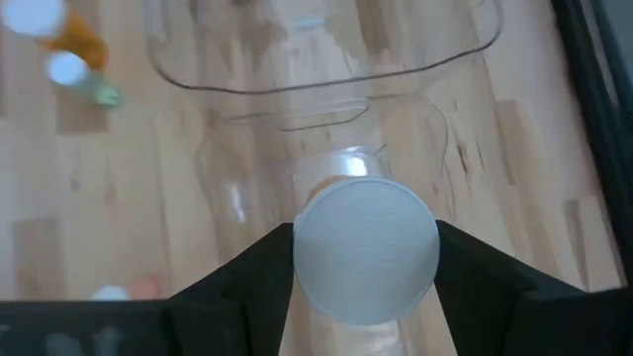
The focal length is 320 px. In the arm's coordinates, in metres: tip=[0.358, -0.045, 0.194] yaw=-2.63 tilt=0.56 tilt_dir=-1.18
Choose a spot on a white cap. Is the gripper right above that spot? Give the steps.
White cap: pixel (365, 246)
Spot straight below the gripper: (349, 234)
Error right in the image ~ 0.003 m
Error up in the image ~ -0.004 m
Image right, in the arm's axes = (cos(yaw), sin(yaw)) = (cos(-2.63), sin(-2.63)) = (-0.872, -0.490)
Image up, in the arm's axes = (-sin(yaw), cos(yaw)) = (0.490, -0.872)
Move = error right * image right + error up * image up = 0.003 * (-0.872, -0.490) + (-0.004) * (0.490, -0.872) = (-0.005, 0.002) m
Goal = tip + move = (0.358, -0.045) + (-0.005, 0.002) = (0.353, -0.043) m
Distance to move = sqrt((-0.005)**2 + 0.002**2) = 0.005 m
Lined up (within 0.02 m)? 0.005 < 0.02, so yes
